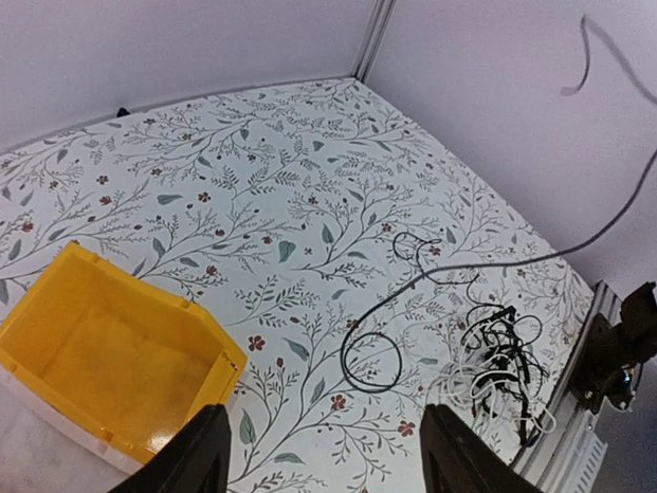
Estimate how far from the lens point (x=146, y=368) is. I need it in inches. roughly 11 inches
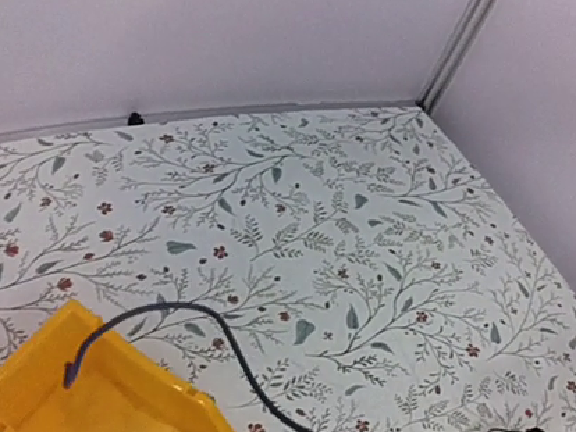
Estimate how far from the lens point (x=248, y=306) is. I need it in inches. roughly 19 inches
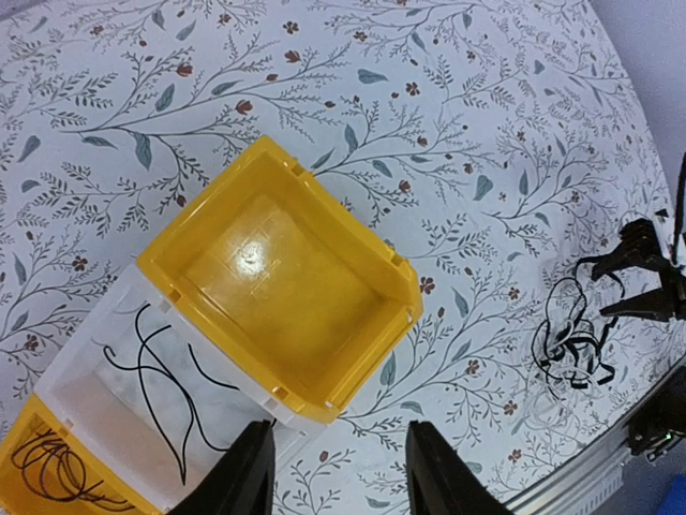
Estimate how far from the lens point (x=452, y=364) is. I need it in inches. roughly 13 inches
